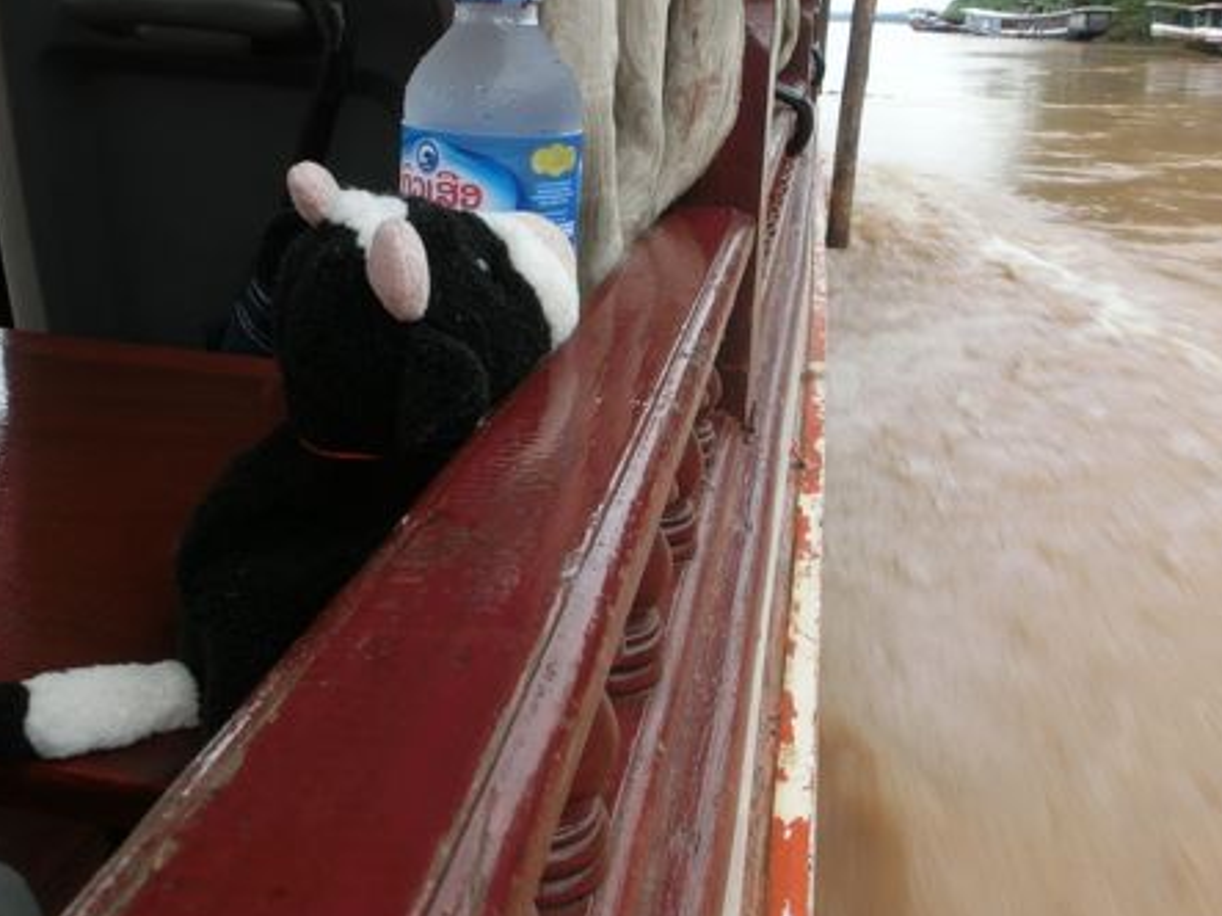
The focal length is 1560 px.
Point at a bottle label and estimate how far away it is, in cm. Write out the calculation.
Pixel: (495, 172)
Opposite edges: (401, 158), (577, 183)
Size in pixels = sqrt((577 - 401)**2 + (183 - 158)**2) = 178 px
Real size ~ 6.4 cm
Distance = focal length * real size / size in pixels = 1560 * 6.4 / 178 = 56.1 cm
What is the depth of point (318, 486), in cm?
46.6
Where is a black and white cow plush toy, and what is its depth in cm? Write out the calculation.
Pixel: (329, 462)
Opposite edges: (81, 754), (506, 213)
Size in pixels = sqrt((506 - 81)**2 + (754 - 213)**2) = 688 px
Real size ~ 20.2 cm
Distance = focal length * real size / size in pixels = 1560 * 20.2 / 688 = 45.8 cm
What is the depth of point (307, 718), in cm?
35.2
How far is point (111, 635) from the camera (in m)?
0.51
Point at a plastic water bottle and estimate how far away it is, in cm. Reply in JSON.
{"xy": [495, 103], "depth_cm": 59.7}
